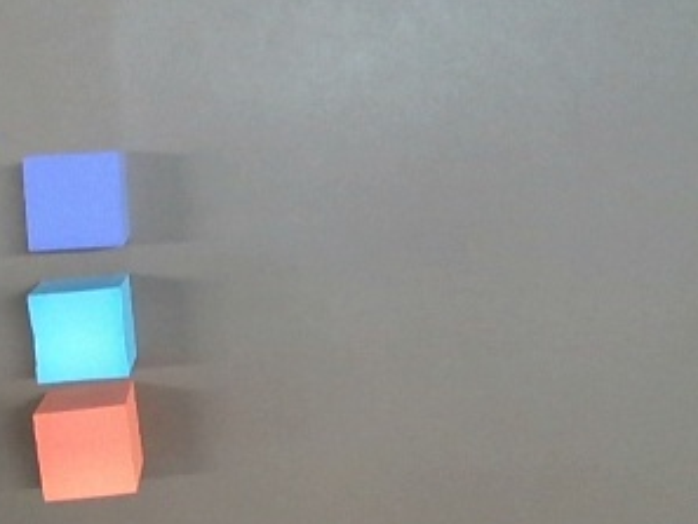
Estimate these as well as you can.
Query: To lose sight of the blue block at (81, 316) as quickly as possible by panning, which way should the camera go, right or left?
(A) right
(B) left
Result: A
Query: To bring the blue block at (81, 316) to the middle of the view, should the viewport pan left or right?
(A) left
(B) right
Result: A
